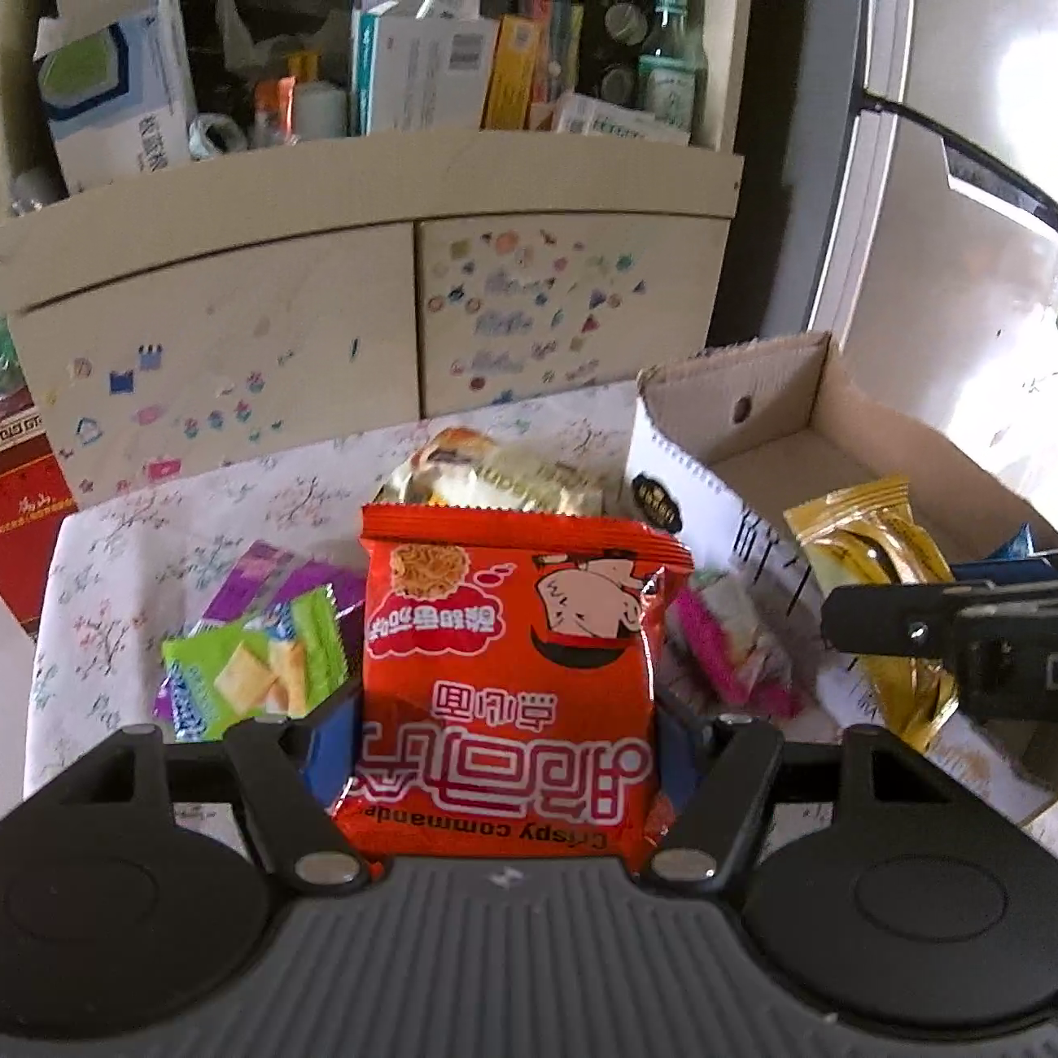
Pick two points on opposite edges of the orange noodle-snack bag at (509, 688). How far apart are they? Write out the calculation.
Real size ≈ 6.4 cm
Edges: (363, 675), (652, 702)
Apparent size = sqrt((652 - 363)^2 + (702 - 675)^2) = 290 px
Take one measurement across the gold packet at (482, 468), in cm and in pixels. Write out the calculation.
Real size ≈ 10.0 cm
Edges: (403, 463), (586, 476)
Apparent size = sqrt((586 - 403)^2 + (476 - 463)^2) = 183 px
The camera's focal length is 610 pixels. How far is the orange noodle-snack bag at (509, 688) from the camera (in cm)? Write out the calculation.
Distance from the camera = focal length * real size / apparent size = 610 * 6.4 / 290 = 13.5 cm
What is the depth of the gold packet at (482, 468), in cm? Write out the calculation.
Distance from the camera = focal length * real size / apparent size = 610 * 10.0 / 183 = 33.3 cm
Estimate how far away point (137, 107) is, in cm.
23.2
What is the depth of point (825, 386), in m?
0.397
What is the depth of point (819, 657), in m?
0.248
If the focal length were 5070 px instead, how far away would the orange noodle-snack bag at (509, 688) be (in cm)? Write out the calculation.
Distance from the camera = focal length * real size / apparent size = 5070 * 6.4 / 290 = 111.9 cm
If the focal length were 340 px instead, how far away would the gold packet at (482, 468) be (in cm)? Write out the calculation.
Distance from the camera = focal length * real size / apparent size = 340 * 10.0 / 183 = 18.6 cm
